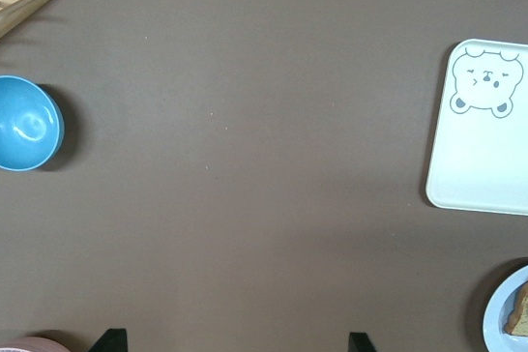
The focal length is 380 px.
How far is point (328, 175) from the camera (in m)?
0.620
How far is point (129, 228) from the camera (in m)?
0.627
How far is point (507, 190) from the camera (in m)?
0.631
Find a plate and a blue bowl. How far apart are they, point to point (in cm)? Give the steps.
Plate: at (498, 154), depth ~ 61.9 cm
Blue bowl: at (13, 120), depth ~ 57.0 cm
Difference in the image plane ~ 77.7 cm
Depth difference = 61.9 - 57.0 = 4.9 cm
Total distance = sqrt(difference in the image plane**2 + depth difference**2) = sqrt(77.7**2 + 4.9**2) = 77.9 cm
